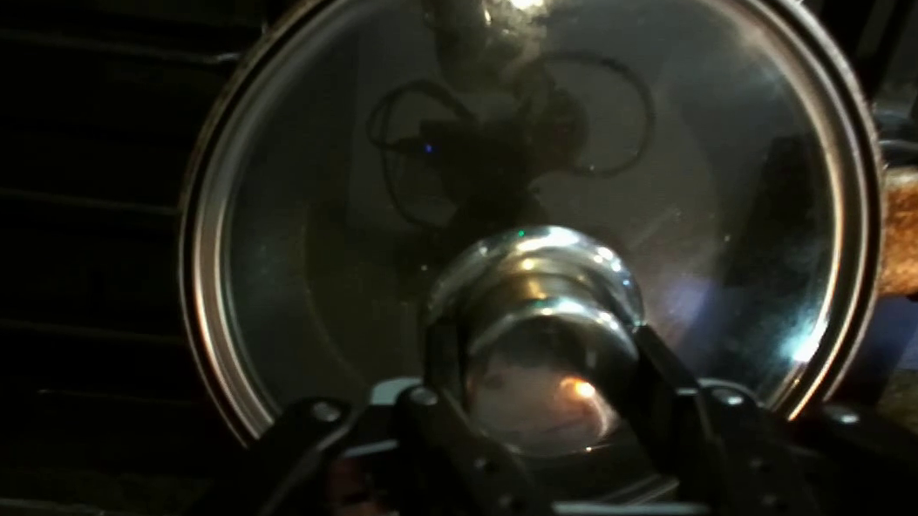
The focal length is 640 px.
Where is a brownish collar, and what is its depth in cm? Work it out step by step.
Location: (906, 234)
Endpoints: (905, 296), (912, 166)
Span in pixels = √((912 - 905)² + (296 - 166)²) = 130 px
Actual span ≈ 3.7 cm
Distance = focal length · actual span / span in pixels = 640 · 3.7 / 130 = 18.2 cm
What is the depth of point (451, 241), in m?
0.192
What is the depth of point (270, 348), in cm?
20.2
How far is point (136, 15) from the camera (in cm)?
22.0
